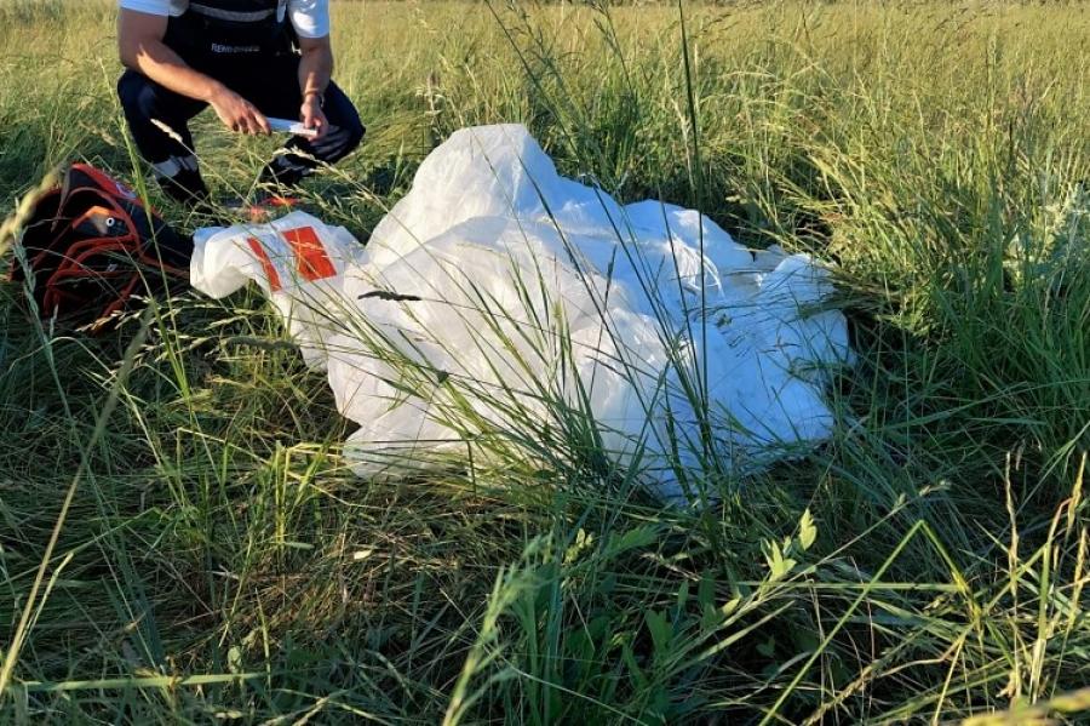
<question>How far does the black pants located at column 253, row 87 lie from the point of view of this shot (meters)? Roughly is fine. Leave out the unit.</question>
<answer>3.3</answer>
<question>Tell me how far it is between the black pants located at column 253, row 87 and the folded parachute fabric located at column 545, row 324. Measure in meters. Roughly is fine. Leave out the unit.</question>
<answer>1.7</answer>
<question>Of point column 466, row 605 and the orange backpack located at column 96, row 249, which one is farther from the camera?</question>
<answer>orange backpack located at column 96, row 249</answer>
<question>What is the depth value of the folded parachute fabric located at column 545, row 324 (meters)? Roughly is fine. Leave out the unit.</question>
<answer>2.1</answer>
